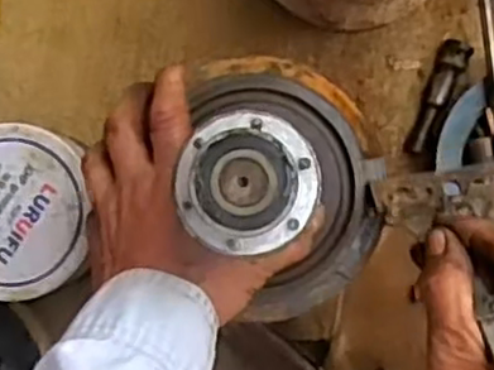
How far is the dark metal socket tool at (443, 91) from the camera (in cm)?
63.9
